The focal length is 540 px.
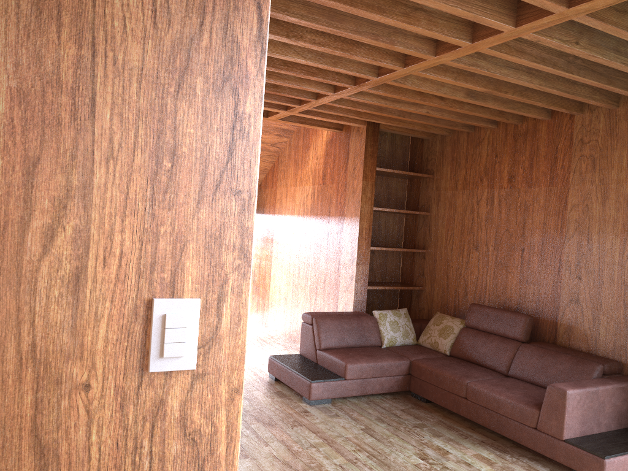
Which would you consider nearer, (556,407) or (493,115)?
(556,407)

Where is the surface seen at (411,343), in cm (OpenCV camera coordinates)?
(80, 94, 489)

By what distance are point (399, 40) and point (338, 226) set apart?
107 inches

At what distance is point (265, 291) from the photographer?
274 inches

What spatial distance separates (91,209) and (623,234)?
375cm

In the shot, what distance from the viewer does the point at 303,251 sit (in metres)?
6.08

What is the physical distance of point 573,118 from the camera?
412 cm

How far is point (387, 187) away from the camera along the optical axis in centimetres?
574

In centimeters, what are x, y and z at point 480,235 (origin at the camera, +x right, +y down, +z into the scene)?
(142, -3, 488)

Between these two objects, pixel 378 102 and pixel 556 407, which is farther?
pixel 378 102

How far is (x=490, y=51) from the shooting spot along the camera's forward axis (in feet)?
9.34

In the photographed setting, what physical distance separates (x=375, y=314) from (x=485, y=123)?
1932mm

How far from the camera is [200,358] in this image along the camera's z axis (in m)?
0.97

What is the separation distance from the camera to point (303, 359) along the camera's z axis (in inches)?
182

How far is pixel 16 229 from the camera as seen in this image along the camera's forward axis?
82cm

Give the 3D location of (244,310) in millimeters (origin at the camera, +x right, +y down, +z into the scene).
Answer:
(-145, 132, 1005)

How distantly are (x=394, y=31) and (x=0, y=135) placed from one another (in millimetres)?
2417

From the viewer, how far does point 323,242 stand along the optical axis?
568 cm

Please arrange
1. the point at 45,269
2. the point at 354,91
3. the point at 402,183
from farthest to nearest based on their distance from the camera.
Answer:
the point at 402,183
the point at 354,91
the point at 45,269

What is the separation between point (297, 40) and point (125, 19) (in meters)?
2.15

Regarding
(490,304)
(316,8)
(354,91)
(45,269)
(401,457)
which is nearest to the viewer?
(45,269)

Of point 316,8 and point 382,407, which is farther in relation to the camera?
point 382,407

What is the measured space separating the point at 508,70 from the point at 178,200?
2865mm
